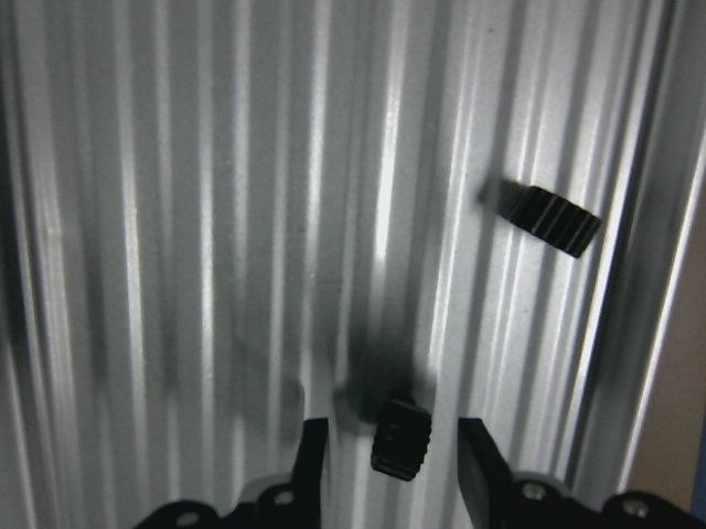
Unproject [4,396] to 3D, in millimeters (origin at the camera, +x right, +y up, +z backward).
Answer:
(-104, -39, -152)

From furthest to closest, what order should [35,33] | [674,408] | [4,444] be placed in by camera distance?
[674,408] → [4,444] → [35,33]

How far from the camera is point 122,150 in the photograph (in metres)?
0.137

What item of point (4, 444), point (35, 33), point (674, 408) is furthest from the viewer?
point (674, 408)

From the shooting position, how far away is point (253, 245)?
147 mm

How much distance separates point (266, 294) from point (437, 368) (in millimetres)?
59

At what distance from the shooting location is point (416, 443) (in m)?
0.152

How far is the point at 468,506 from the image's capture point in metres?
0.144

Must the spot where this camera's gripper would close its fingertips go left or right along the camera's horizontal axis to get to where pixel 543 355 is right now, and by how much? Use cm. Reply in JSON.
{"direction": "right", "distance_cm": 4.9}

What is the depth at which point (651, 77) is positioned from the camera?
0.145 metres

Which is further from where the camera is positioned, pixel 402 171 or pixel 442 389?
pixel 442 389

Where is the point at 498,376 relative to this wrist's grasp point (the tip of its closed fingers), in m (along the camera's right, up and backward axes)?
(0.034, 0.021, -0.006)

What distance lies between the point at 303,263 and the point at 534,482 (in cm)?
8.2

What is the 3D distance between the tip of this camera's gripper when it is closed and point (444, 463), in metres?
0.025

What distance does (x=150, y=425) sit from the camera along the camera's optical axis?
160 mm

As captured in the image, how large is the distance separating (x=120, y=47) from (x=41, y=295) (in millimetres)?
72

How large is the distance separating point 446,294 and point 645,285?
6.2cm

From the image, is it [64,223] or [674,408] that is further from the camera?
[674,408]

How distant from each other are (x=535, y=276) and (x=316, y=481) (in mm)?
88

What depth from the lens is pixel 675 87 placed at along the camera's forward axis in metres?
0.144

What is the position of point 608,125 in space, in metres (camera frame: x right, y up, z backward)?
(0.073, 0.040, -0.147)

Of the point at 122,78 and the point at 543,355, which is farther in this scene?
the point at 543,355

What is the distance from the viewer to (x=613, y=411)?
17.0cm

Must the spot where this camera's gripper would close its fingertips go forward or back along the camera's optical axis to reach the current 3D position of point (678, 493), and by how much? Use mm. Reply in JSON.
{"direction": "forward", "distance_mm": 30}

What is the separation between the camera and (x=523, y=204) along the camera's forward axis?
144mm

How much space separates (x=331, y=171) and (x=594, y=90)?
77 mm

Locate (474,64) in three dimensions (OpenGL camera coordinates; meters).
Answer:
(0.032, 0.054, -0.139)
